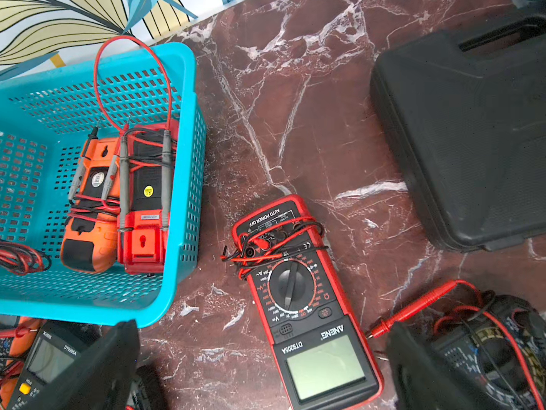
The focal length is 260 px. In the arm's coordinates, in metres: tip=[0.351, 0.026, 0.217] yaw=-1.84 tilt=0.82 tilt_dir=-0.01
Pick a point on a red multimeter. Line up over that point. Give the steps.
Red multimeter: pixel (311, 310)
Spot straight below the gripper: (305, 300)
Offset right in the picture ≈ 0.005 m
Offset up in the picture ≈ -0.009 m
Picture right, in the arm's axes = (cos(yaw), sin(yaw)) = (cos(-1.84), sin(-1.84)) = (-0.266, -0.964)
Picture up, in the arm's axes = (-sin(yaw), cos(yaw)) = (0.964, -0.266)
Move = offset right * picture right + offset up * picture up = 0.005 * (-0.266, -0.964) + (-0.009) * (0.964, -0.266) = (-0.010, -0.002) m
Target = tip + move = (0.351, 0.026) + (-0.010, -0.002) = (0.341, 0.024) m
Length of the move = sqrt((-0.010)^2 + (-0.002)^2) = 0.010 m
Lined up already (within 0.02 m)? 0.010 < 0.02, so yes
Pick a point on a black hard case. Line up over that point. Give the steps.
Black hard case: pixel (514, 130)
Spot straight below the gripper: (305, 300)
Offset right in the picture ≈ 0.178 m
Offset up in the picture ≈ 0.126 m
Picture right, in the arm's axes = (cos(yaw), sin(yaw)) = (cos(-1.84), sin(-1.84)) = (-0.266, -0.964)
Picture up, in the arm's axes = (-sin(yaw), cos(yaw)) = (0.964, -0.266)
Move = offset right * picture right + offset up * picture up = 0.178 * (-0.266, -0.964) + 0.126 * (0.964, -0.266) = (0.074, -0.205) m
Target = tip + move = (0.351, 0.026) + (0.074, -0.205) = (0.425, -0.179) m
Length of the move = sqrt(0.074^2 + (-0.205)^2) = 0.218 m
Lined up already (within 0.02 m)? 0.218 >= 0.02, so no
